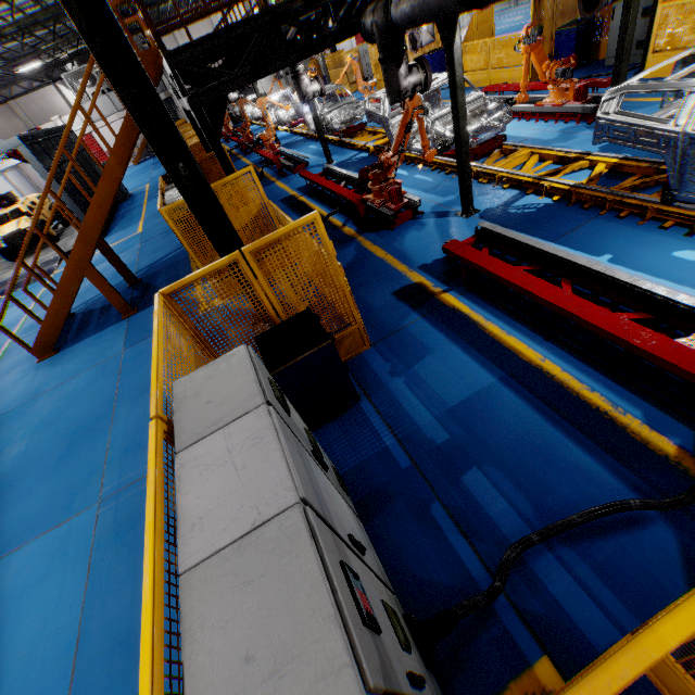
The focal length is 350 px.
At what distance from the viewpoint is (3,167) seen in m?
25.5

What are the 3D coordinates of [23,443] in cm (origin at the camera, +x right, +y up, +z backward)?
(-613, -182, -657)

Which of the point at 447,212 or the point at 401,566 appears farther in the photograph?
the point at 447,212

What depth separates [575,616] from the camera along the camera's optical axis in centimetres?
263

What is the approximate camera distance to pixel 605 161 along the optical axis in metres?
6.76

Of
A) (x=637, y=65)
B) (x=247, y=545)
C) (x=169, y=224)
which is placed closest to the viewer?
(x=247, y=545)

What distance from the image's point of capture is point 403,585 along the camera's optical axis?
310 centimetres

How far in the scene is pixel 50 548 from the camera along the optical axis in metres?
4.62

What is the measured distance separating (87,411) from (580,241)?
931 centimetres

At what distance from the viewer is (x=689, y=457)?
3111 mm

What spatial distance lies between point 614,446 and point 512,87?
12278mm

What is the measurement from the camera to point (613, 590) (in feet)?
8.74

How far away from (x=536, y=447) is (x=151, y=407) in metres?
3.56

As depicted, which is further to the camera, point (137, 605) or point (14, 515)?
point (14, 515)

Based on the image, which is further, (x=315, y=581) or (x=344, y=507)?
(x=344, y=507)

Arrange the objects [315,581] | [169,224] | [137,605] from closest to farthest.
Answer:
[315,581] < [137,605] < [169,224]

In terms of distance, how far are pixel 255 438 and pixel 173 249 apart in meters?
12.3

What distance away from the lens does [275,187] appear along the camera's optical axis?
13602 millimetres

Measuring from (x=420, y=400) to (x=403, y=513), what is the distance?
1.41 meters

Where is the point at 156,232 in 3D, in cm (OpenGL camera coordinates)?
(-787, 473, -1434)

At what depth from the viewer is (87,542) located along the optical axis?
4.51 metres

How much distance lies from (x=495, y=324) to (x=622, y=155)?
15.9 feet

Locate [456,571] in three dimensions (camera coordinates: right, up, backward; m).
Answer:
(0.96, -1.97, -3.05)
